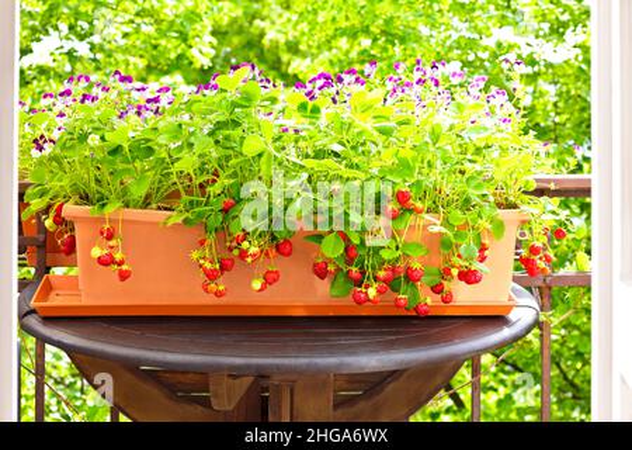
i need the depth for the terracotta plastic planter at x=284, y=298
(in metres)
1.839 metres
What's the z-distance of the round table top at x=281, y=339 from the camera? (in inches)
67.9 inches
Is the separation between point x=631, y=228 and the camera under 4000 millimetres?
Yes
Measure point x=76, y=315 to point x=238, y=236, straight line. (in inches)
10.0 inches
